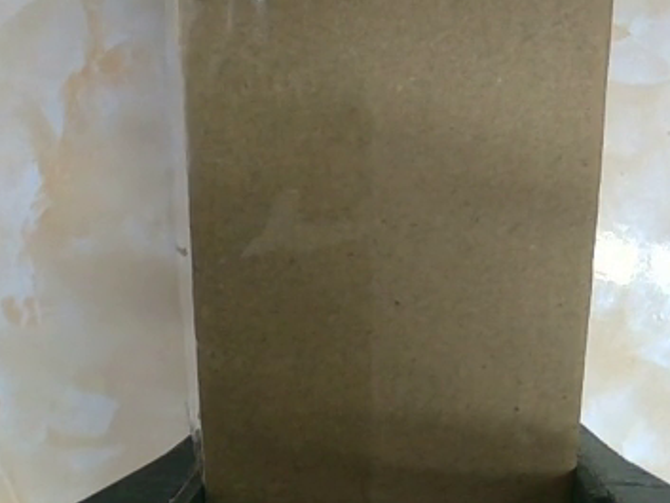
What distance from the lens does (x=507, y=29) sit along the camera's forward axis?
0.087m

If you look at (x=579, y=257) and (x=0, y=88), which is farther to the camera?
(x=0, y=88)

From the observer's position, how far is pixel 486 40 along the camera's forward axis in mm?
87

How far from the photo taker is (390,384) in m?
0.095

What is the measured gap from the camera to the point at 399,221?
0.299 feet

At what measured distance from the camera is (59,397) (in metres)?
0.192

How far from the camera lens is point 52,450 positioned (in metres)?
0.195

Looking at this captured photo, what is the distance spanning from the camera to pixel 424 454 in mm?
96

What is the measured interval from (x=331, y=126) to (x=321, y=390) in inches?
1.30

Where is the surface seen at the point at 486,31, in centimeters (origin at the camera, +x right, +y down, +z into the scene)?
(1.8, -2.5, 8.7)

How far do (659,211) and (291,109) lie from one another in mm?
128

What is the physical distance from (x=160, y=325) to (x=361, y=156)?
11.3 cm

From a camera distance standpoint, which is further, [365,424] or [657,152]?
[657,152]

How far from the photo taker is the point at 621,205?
0.183 meters

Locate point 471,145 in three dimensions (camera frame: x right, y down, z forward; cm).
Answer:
(1.7, -1.3, 9.0)

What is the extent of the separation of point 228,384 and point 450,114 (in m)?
0.043

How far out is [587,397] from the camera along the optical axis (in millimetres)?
191

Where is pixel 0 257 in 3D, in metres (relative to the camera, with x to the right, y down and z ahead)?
(-0.081, 0.002, 0.186)

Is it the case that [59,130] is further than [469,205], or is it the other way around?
[59,130]

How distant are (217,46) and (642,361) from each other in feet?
0.486
